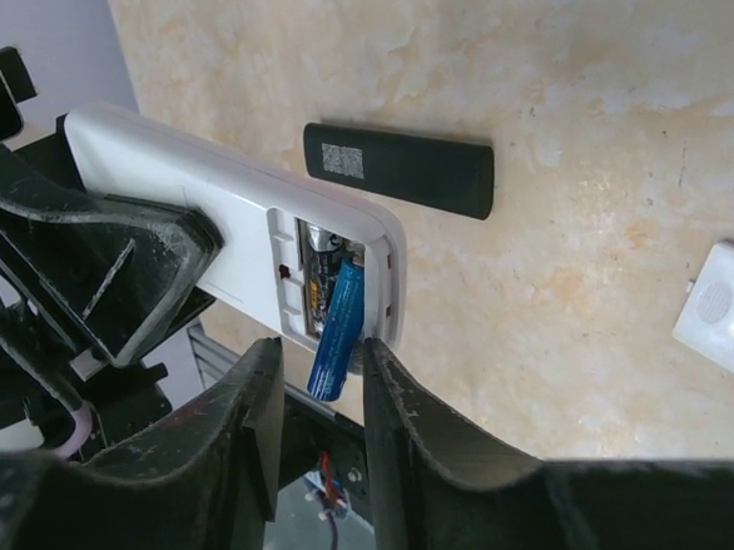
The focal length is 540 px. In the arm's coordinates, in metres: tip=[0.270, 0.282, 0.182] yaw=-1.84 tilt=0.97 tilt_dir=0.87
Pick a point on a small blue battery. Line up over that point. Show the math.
Small blue battery: pixel (343, 323)
Where the gripper would land: (323, 343)
Offset right in the image ≈ 0.004 m
Offset up in the image ≈ 0.007 m
Image right, in the arm's axes = (cos(yaw), sin(yaw)) = (cos(-1.84), sin(-1.84)) = (-0.266, -0.964)
Image up, in the arm's axes = (-sin(yaw), cos(yaw)) = (0.964, -0.266)
Move = offset right × image right + offset up × image up = 0.004 × (-0.266, -0.964) + 0.007 × (0.964, -0.266) = (0.006, -0.006) m
Target = tip + move = (0.270, 0.282) + (0.006, -0.006) = (0.276, 0.276) m
Length of the move = √(0.006² + (-0.006)²) = 0.008 m
Lined up already (within 0.02 m)? 0.008 < 0.02, so yes
